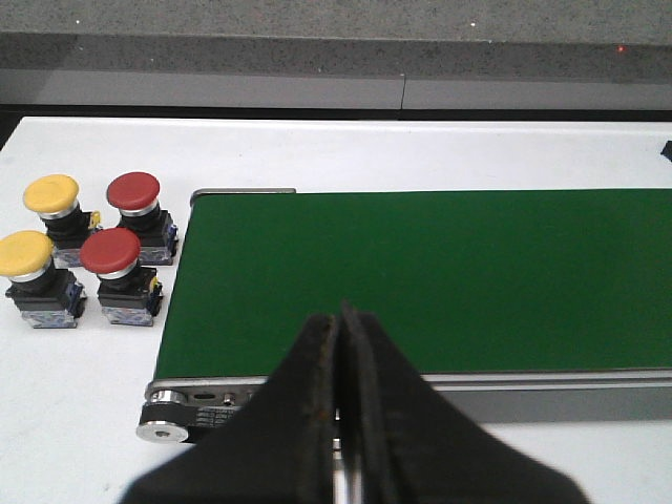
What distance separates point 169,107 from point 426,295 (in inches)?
14.99

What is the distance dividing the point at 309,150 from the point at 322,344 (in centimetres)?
45.2

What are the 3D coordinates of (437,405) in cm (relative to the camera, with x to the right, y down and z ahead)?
(1.4, 2.5, 7.3)

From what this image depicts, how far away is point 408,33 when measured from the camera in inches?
19.86

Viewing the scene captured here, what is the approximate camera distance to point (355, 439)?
0.288 ft

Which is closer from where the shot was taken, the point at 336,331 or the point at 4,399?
the point at 336,331

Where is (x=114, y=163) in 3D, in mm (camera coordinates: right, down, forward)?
(-220, -65, 513)

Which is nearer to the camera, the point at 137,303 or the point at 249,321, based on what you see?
the point at 249,321

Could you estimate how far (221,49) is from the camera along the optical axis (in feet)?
1.659

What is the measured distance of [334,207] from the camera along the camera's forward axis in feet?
1.258

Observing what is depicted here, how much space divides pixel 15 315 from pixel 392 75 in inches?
15.70

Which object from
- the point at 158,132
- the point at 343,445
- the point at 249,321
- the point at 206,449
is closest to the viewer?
the point at 206,449

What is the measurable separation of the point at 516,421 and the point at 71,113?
1.734 feet

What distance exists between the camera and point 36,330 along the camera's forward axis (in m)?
0.384

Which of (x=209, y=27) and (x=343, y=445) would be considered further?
(x=209, y=27)

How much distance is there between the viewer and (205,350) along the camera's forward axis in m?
0.301

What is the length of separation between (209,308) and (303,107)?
0.310 meters

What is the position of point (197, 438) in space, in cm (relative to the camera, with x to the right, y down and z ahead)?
(-7.8, 11.7, 28.9)

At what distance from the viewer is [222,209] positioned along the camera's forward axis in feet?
1.245

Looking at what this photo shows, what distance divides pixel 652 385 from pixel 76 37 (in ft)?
1.792

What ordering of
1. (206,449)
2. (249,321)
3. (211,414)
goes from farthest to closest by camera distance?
(249,321) > (211,414) > (206,449)

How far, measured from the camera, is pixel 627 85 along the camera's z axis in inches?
21.41

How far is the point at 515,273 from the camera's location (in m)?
0.342
